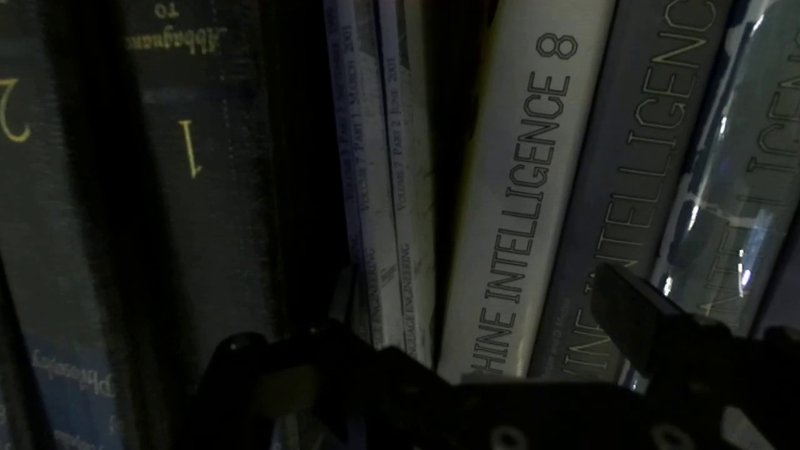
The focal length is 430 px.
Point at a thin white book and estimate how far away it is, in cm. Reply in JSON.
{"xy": [354, 57], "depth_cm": 13.4}
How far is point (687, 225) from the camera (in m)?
0.168
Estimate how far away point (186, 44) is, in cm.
11.1
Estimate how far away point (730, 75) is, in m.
0.155
